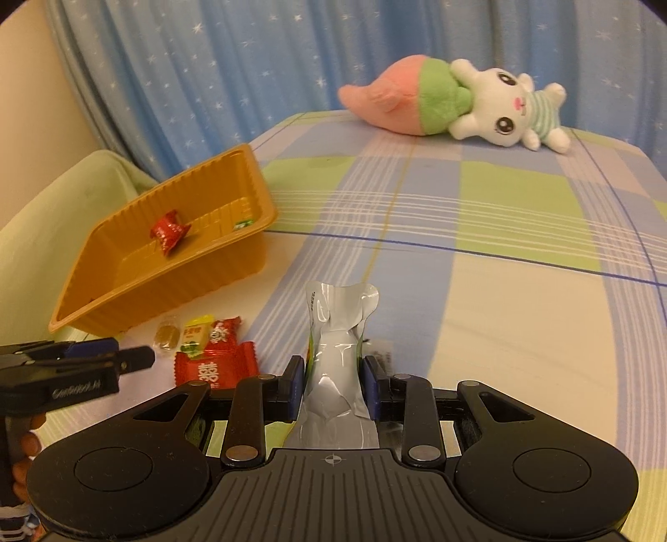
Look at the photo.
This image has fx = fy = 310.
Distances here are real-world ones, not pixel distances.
d(the spot at (92, 412), the spot at (448, 81)):
23 in.
the spot at (576, 284) camera depth:
8 in.
nearer to lens (the spot at (328, 53) / the spot at (155, 156)):
The spot at (328, 53).
how much farther the spot at (448, 81) is than the spot at (92, 412):
5 in.
the spot at (328, 53)–the spot at (193, 72) distance:
16 in.
range the spot at (155, 156) to the spot at (431, 316):
49 in.
larger camera distance the spot at (193, 72) or the spot at (431, 316):
The spot at (193, 72).
